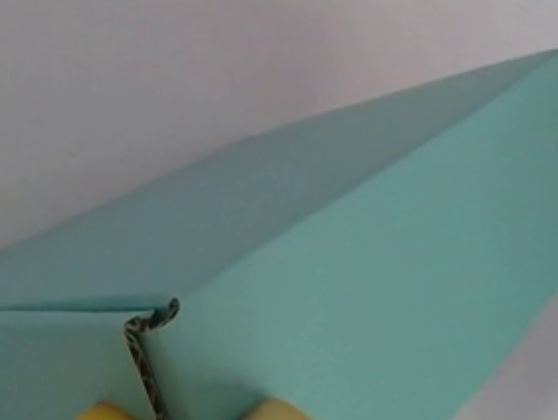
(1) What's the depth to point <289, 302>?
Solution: about 3.8in
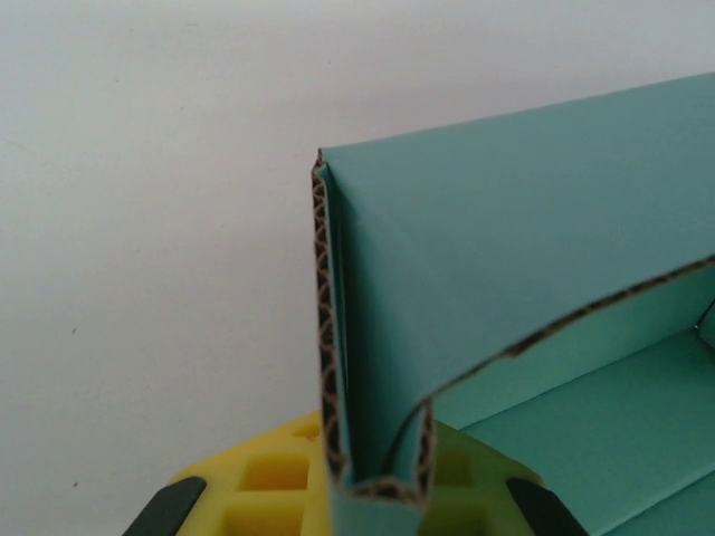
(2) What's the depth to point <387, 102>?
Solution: about 7.2in
